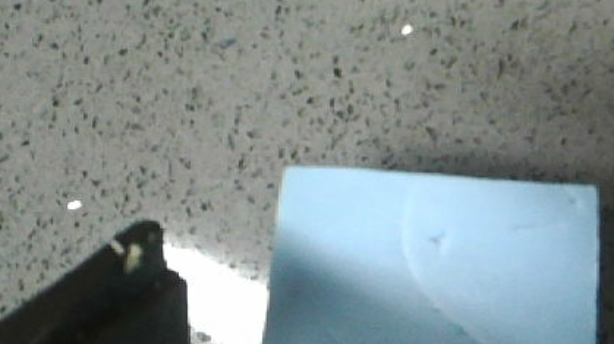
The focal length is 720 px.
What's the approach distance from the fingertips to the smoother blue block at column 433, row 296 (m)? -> 0.010
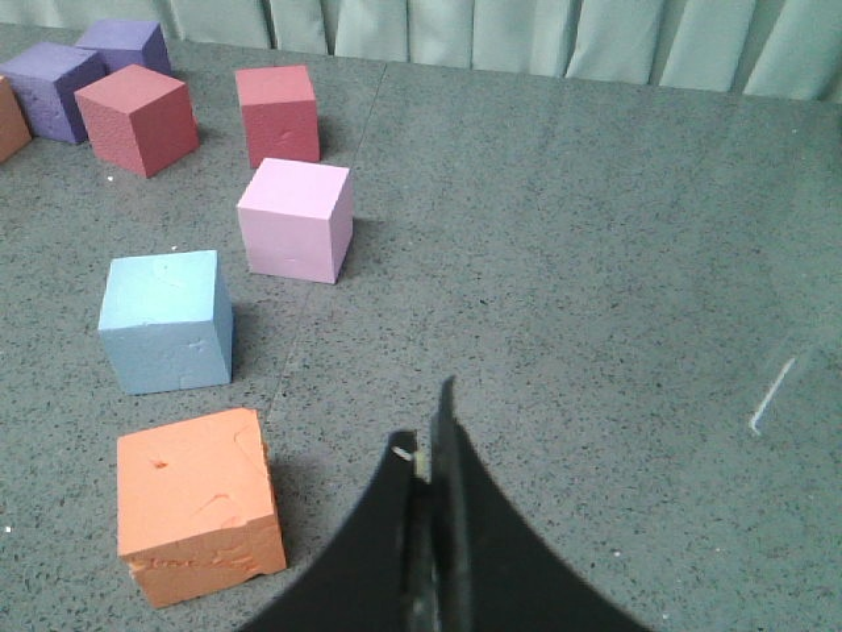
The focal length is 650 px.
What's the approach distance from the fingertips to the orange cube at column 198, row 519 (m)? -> 0.128
